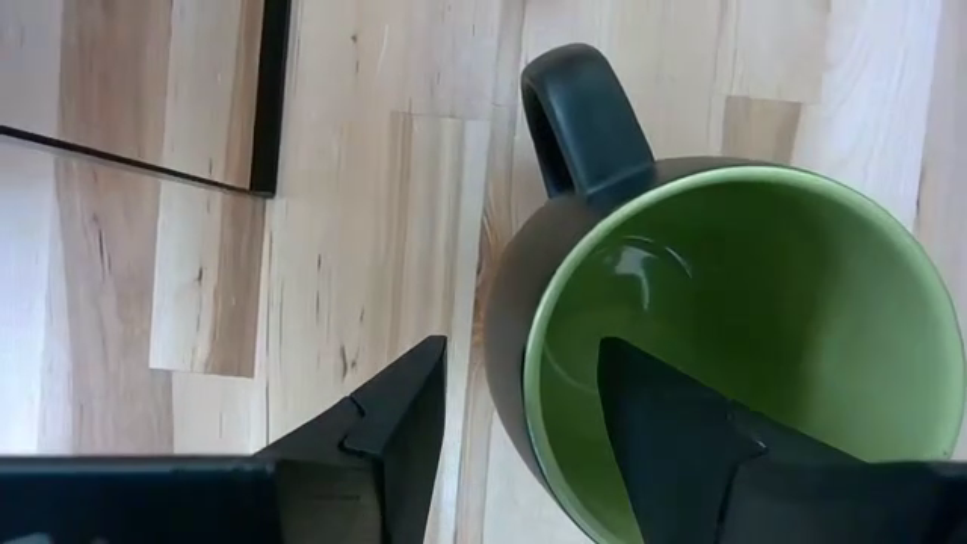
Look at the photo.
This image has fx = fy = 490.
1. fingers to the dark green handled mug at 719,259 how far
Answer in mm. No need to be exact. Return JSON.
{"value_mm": 79}
